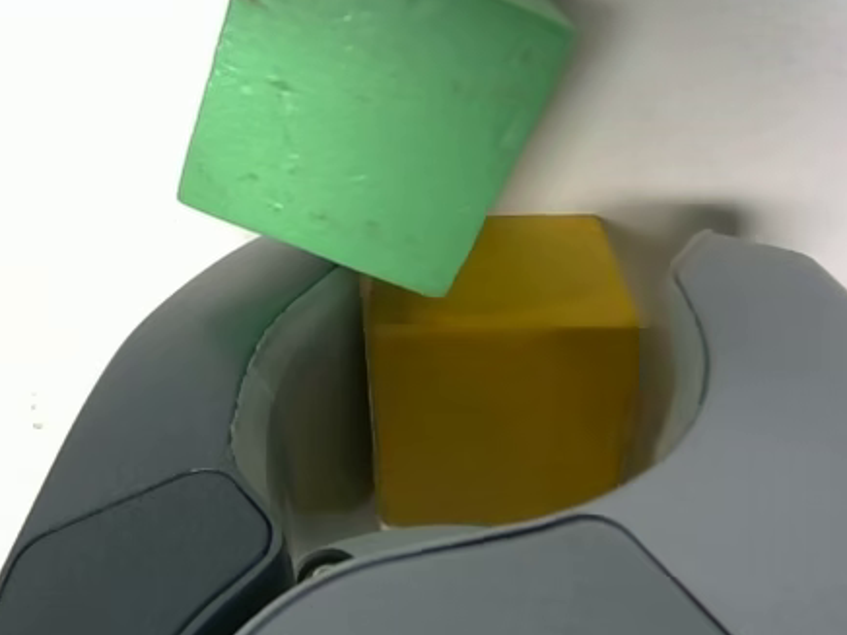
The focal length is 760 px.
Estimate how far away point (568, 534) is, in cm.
6.1
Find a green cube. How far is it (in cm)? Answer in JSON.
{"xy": [387, 72], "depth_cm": 9.3}
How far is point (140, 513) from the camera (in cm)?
7.3
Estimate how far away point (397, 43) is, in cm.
9.1
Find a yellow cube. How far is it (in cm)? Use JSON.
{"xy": [504, 379], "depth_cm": 11.1}
